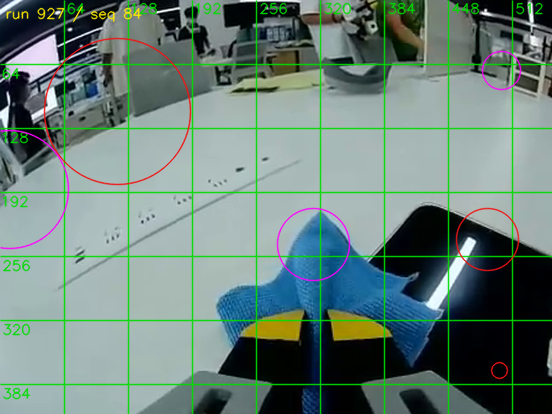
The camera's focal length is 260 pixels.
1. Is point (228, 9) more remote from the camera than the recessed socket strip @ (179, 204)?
yes
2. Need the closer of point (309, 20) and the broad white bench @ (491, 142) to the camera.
the broad white bench @ (491, 142)
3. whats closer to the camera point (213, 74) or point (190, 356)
point (190, 356)
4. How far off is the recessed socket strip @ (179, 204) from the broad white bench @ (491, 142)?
17.0 inches
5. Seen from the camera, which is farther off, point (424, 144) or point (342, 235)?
point (424, 144)
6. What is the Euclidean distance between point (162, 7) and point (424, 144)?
277.2 inches
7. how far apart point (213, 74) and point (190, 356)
108.9 inches
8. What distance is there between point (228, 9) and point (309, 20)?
106.7 inches
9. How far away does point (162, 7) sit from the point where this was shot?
177.8 inches
